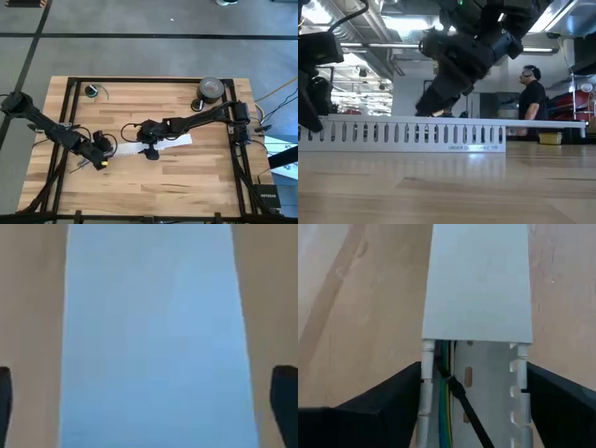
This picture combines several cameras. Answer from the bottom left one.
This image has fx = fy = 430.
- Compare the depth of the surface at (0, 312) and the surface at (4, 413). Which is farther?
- The surface at (0, 312)
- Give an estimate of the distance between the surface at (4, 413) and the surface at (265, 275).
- 123 mm
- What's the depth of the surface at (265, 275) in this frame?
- 182 mm
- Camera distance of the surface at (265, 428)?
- 160 mm
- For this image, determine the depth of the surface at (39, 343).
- 173 mm
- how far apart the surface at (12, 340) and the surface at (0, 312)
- 14 mm
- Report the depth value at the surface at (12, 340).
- 174 mm
